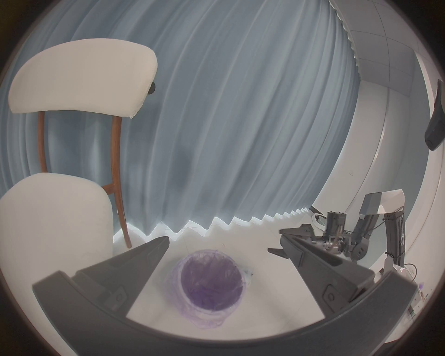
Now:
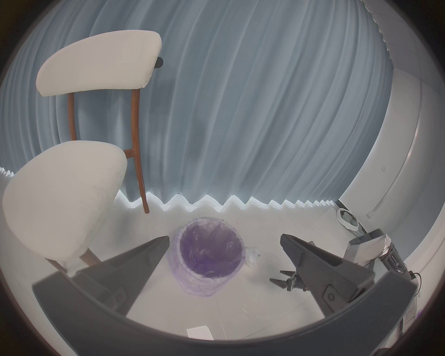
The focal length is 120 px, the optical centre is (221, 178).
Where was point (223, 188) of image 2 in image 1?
[206, 212]
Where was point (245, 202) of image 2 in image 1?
[228, 223]
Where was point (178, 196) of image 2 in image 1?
[161, 225]
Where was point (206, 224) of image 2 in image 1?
[202, 257]
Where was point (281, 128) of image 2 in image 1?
[261, 151]
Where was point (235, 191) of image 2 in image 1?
[218, 213]
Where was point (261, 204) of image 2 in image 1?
[243, 222]
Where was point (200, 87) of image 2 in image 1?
[185, 113]
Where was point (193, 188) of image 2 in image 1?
[178, 217]
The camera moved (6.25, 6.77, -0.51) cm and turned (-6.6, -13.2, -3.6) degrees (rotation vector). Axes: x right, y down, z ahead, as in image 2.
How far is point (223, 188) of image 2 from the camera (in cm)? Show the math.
Same point in image 1: (206, 212)
Lens distortion: small
Corrected for the turn = (206, 212) rotated by (6.6, 13.2, 3.6) degrees = (232, 197)
Shift in x = 232 - 223 = 9 px, too small to triangulate
Depth by eye ~ 76.8 cm
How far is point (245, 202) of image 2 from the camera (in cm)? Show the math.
Same point in image 1: (228, 223)
Lens distortion: small
Corrected for the turn = (228, 223) rotated by (6.6, 13.2, 3.6) degrees = (253, 210)
Shift in x = 253 - 245 = 8 px, too small to triangulate
Depth by eye ~ 91.5 cm
